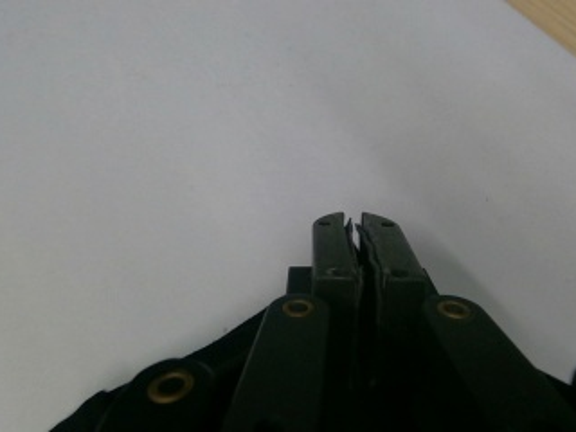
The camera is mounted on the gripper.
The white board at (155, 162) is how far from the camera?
The camera is 15.0 centimeters from the white board at (155, 162).

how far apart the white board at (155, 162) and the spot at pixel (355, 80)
Around 8.3 centimeters, point to point.

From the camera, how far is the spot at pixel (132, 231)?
It's about 14.1 centimeters away.

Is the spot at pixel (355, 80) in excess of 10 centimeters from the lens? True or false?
true

